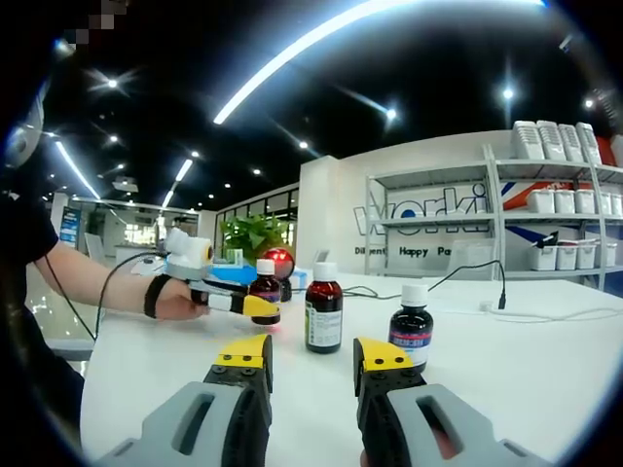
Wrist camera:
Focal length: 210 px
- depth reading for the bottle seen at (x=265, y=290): 0.300 meters
